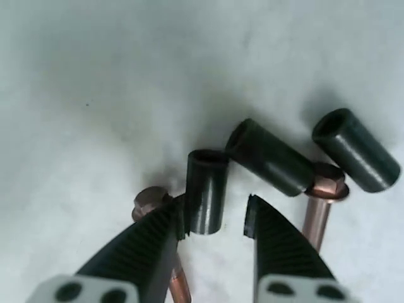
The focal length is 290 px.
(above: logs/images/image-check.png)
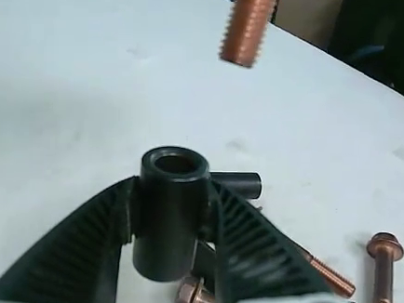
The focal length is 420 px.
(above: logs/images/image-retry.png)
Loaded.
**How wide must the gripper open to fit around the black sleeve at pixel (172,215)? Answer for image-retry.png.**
~20 millimetres

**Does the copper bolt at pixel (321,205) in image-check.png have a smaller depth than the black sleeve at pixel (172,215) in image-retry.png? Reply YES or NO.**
NO

